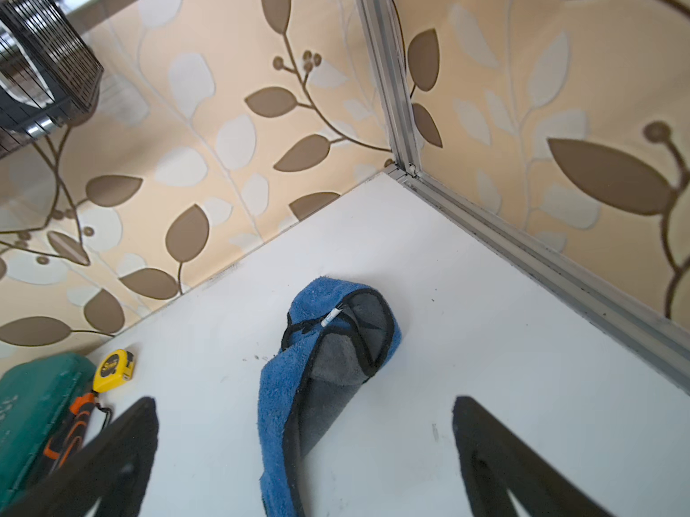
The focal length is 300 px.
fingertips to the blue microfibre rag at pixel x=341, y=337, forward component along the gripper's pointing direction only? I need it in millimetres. 197 millimetres
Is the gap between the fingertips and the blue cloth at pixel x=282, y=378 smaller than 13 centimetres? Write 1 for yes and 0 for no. 0
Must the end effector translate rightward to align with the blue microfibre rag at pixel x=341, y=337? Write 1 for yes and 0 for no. 1
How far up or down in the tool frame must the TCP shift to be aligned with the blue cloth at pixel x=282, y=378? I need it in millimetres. 185 millimetres down
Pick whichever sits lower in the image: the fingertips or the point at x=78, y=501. the point at x=78, y=501
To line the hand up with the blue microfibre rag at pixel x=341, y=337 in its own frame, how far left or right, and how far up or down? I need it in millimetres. 43 millimetres to the right, 151 millimetres down
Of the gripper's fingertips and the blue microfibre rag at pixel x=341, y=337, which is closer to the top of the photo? the blue microfibre rag at pixel x=341, y=337
